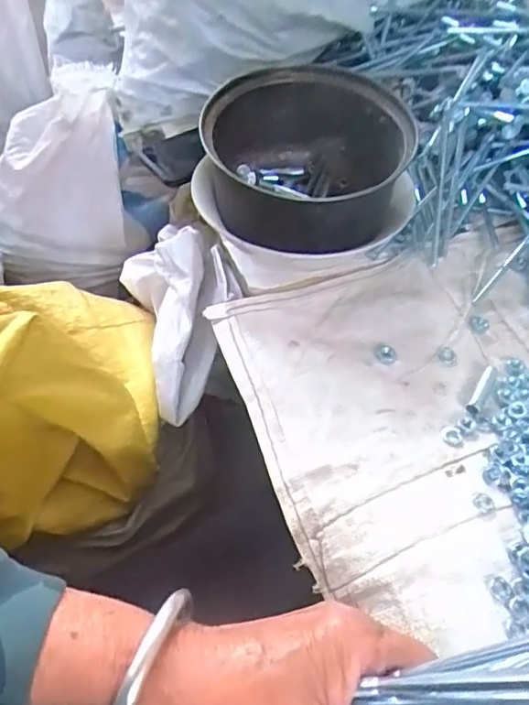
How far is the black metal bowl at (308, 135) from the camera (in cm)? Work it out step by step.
Opposite edges: (200, 141), (418, 141)
True size ≈ 19.4 cm
Size in the image = 418 − 200 = 218 px
Focal length ≈ 560 px
Depth = focal length × true size / size in the image = 560 × 19.4 / 218 = 49.8 cm
